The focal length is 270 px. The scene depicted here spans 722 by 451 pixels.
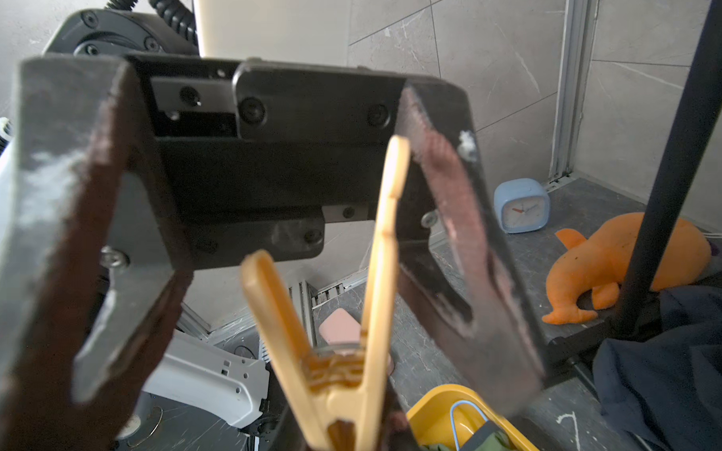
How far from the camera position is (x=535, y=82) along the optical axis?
0.587 m

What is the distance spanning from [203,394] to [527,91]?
76.7cm

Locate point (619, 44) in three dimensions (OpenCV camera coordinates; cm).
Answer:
(47.2, -30.8, 50.5)

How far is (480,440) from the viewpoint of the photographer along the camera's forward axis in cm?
33.7

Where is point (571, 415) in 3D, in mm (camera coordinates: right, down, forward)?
(272, 230, 363)

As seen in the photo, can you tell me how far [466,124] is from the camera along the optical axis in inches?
2.75

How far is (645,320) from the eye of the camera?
14.88 inches

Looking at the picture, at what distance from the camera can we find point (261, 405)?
34.0cm

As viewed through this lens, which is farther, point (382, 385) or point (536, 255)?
point (536, 255)

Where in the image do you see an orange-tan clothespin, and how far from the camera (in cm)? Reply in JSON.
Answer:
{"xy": [352, 366], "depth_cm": 6.4}

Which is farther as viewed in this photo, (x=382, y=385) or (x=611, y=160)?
(x=611, y=160)

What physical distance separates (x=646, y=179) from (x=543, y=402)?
47.7 cm

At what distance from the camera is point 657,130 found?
19.92 inches

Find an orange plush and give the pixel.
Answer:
(619, 263)

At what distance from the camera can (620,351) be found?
1.133 feet

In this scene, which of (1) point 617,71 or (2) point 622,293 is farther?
(1) point 617,71

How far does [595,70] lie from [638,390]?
548mm

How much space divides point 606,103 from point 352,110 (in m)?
0.732

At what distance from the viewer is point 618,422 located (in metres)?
0.313
